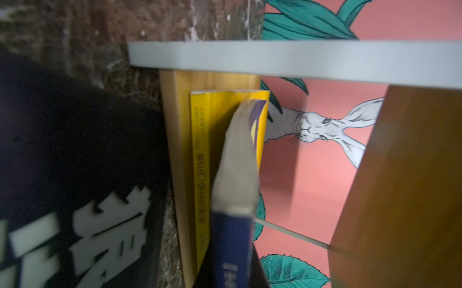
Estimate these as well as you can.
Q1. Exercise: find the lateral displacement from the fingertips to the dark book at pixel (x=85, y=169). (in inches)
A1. left 2.4 inches

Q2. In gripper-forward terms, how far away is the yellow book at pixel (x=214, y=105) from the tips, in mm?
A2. approximately 46 millimetres

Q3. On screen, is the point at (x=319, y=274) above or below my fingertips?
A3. below

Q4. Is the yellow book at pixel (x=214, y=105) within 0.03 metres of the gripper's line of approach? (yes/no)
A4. no

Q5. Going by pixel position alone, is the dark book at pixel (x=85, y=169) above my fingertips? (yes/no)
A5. yes

